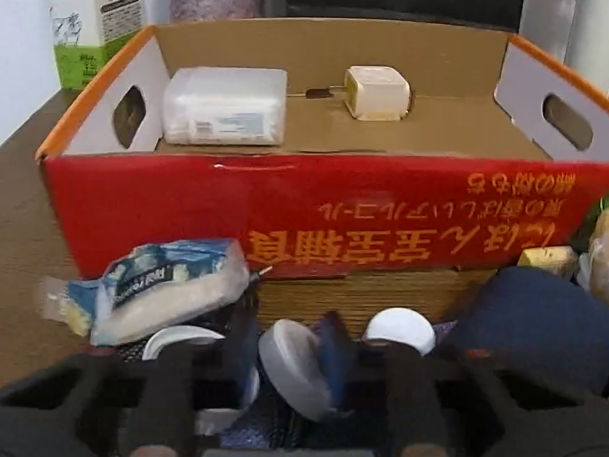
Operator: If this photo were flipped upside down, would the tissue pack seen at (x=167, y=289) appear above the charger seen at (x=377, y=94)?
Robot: yes
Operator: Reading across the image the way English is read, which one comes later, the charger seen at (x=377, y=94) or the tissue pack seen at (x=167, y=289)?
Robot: the charger
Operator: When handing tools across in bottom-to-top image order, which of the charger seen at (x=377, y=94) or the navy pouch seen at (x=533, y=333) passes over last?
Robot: the charger
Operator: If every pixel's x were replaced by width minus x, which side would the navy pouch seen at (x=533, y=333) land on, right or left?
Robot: left
